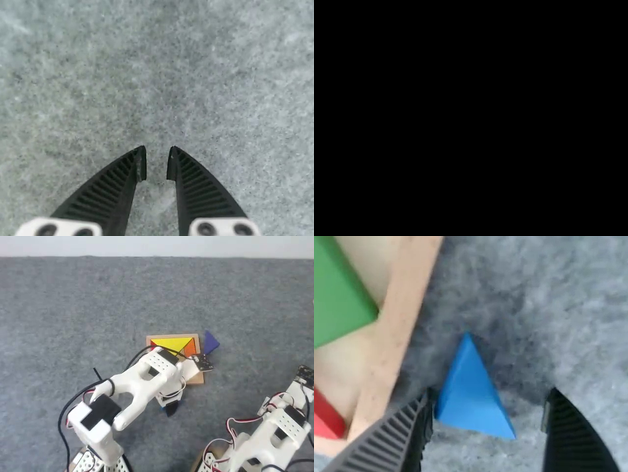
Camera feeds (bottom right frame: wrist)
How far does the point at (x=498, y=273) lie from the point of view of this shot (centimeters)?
9.0cm or so.

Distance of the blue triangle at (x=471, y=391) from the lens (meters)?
Its depth is about 0.101m.

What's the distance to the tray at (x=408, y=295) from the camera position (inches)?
I'd say 3.3in.

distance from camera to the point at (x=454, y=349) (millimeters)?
The depth is 103mm.

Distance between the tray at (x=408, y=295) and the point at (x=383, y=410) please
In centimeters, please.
approx 4.5cm

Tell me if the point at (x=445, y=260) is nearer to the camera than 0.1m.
yes

